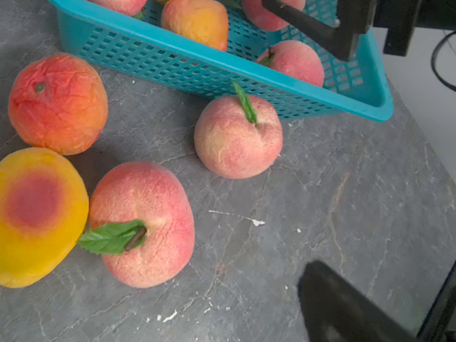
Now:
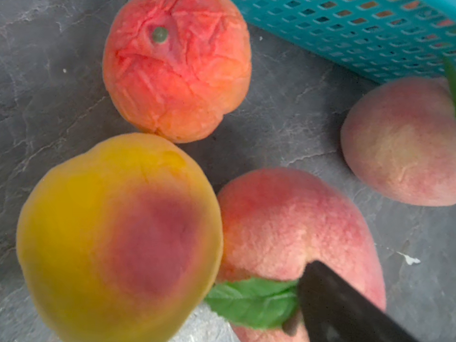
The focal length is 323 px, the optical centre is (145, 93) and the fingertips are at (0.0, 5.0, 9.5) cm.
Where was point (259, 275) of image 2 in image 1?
[110, 221]
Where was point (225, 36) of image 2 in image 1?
[76, 83]
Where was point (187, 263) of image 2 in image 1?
[54, 210]
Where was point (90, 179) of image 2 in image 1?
out of view
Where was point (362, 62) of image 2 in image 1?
[200, 90]
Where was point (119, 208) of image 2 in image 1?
[12, 185]
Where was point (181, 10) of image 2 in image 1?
[50, 72]
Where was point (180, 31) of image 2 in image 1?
[50, 84]
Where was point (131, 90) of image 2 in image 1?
[24, 122]
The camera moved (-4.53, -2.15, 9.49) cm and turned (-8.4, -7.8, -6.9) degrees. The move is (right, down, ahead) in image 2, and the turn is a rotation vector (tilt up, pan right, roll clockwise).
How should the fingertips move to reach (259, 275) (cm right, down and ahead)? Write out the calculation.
Same point in image 1: (110, 221)
Lens distortion: small
Without the rotation = (110, 221) rotated by (8.4, 7.8, 6.9) degrees = (143, 166)
Shift in x = 143 - 259 = -116 px
Pixels from centre = 143 - 145 = -2 px
Depth = (focal length * move right - pixels from centre * move ahead) / shift = (323 * (-4.53) - (-2) * 9.49) / (-116) = (-1463.19 - (-18.98)) / (-116) = -1444.21 / (-116) = 12.5 cm
Right of the camera: about 4.4 cm
Down from the camera: about 6.7 cm
From the fingertips = (right, down, depth) - fingertips = (4.4, 6.7, 12.5) - (0.0, 5.0, 9.5) = (4.4, 1.7, 3.0) cm
Between the fingers? no
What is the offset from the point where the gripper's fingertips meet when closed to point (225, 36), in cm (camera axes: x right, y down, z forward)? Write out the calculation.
Same point in image 1: (76, 83)
Lens distortion: small
Without the rotation = (76, 83) rotated by (8.4, 7.8, 6.9) degrees = (125, 30)
Shift in x = 125 - 225 = -100 px
Pixels from centre = 125 - 145 = -20 px
Depth = (focal length * move right - pixels from centre * move ahead) / shift = (323 * (-4.53) - (-20) * 9.49) / (-100) = (-1463.19 - (-189.8)) / (-100) = -1273.39 / (-100) = 12.7 cm
Right of the camera = (x - centre x) * depth / focal length = (225 - 145) * 12.7 / 323 = 3.1 cm
Down from the camera = (y - centre y) * depth / focal length = (36 - 93) * 12.7 / 323 = -2.2 cm
From the fingertips = (right, down, depth) - fingertips = (3.1, -2.2, 12.7) - (0.0, 5.0, 9.5) = (3.1, -7.2, 3.2) cm
Between the fingers? no
